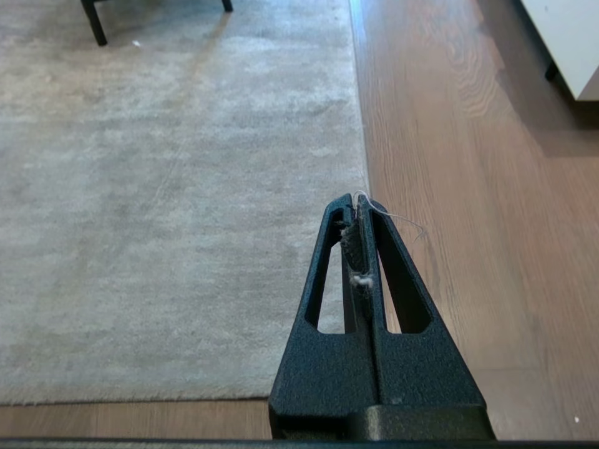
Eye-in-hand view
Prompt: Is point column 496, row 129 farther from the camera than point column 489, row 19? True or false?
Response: False.

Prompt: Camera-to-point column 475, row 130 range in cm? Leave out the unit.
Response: 99.6

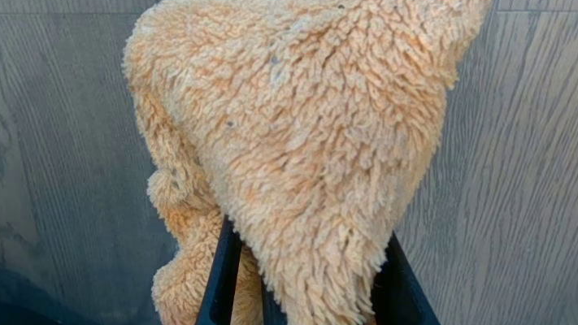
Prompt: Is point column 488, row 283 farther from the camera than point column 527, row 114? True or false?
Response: True.

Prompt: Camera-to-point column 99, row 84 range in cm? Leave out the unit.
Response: 41.9

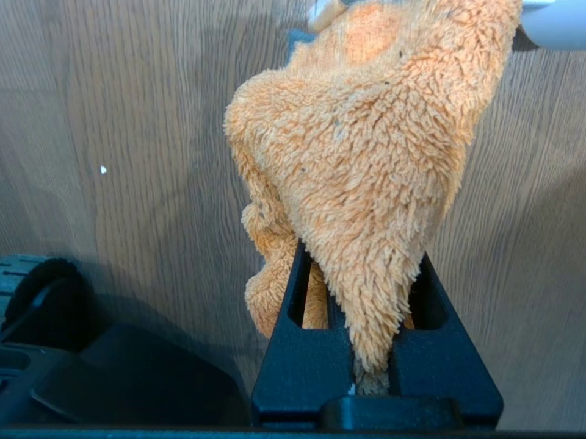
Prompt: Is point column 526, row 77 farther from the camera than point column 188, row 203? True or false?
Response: False.

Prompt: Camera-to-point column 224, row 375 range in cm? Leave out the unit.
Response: 51.8

